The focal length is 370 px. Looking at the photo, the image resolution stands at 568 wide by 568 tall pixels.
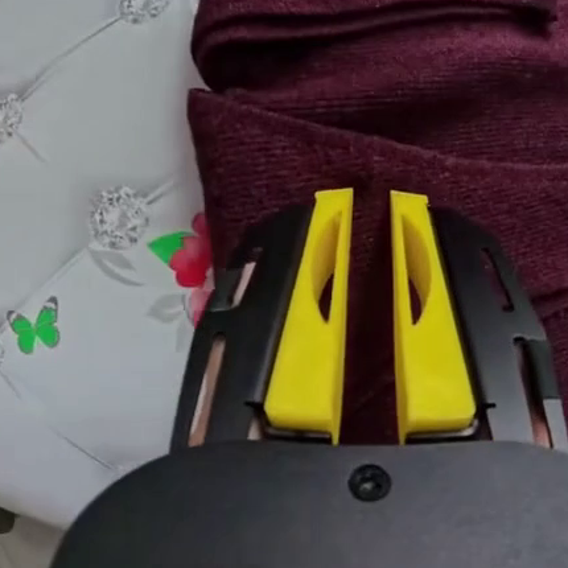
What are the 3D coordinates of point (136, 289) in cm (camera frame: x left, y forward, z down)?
(9.3, 23.4, 0.7)

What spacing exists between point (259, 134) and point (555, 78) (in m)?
0.229

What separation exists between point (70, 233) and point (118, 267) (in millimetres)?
44

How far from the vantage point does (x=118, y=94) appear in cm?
23.4

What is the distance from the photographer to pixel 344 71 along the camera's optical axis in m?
0.207

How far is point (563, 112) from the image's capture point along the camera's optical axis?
0.205m

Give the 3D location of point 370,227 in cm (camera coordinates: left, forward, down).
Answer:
(-4.8, 20.1, -3.1)

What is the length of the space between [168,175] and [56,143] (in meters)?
0.096

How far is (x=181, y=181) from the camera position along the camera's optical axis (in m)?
0.232

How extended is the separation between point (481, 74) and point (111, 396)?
0.327 metres

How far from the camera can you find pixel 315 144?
0.201 m

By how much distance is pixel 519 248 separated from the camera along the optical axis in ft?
0.666

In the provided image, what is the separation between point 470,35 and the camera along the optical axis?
0.203m

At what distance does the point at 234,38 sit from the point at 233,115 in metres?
0.049

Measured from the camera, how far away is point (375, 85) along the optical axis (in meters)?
0.202

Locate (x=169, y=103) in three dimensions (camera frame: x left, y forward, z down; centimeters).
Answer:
(8.3, 23.2, -11.6)

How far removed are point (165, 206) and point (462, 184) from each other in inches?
7.43

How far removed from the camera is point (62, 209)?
23.7 centimetres
